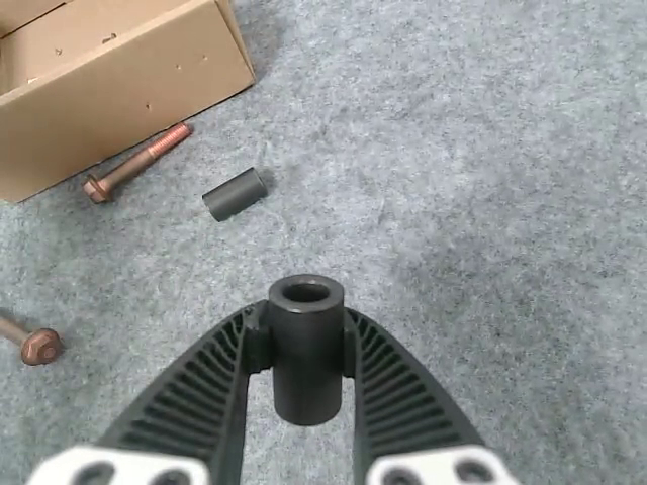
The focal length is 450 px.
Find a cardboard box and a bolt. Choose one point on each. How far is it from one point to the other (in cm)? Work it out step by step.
Cardboard box: pixel (99, 75), depth: about 25.4 cm
Bolt: pixel (97, 189), depth: about 27.8 cm
Offset across the image: about 6.2 cm
Depth offset = 27.8 - 25.4 = 2.4 cm
Distance = sqrt(offset across the image^2 + depth offset^2) = sqrt(6.2^2 + 2.4^2) = 6.6 cm
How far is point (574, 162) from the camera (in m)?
0.240
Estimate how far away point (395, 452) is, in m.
0.081
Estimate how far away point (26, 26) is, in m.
0.383
